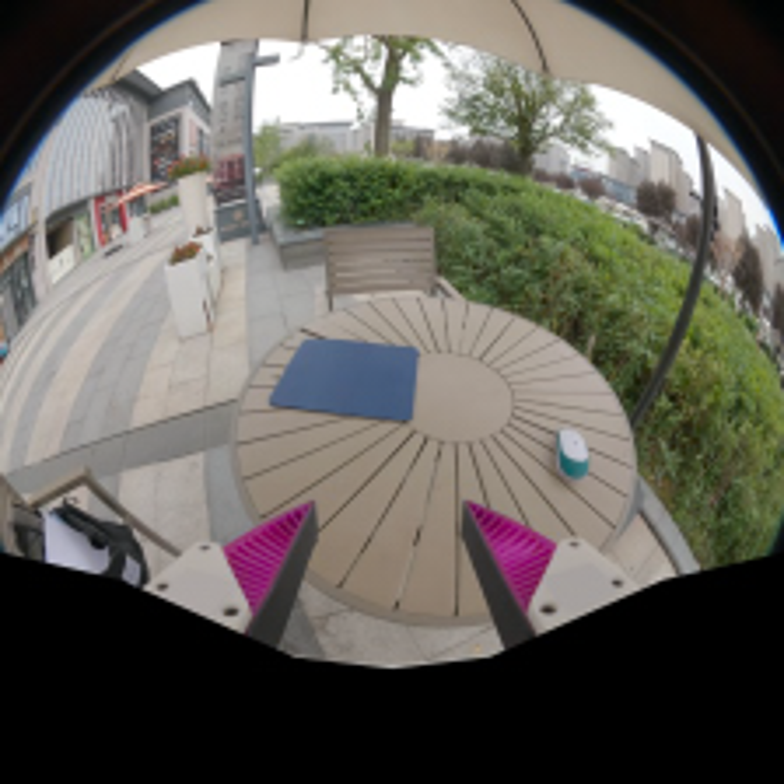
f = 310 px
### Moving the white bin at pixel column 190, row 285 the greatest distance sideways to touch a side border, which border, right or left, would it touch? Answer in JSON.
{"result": "right"}

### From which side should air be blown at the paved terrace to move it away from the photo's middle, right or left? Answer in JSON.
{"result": "right"}

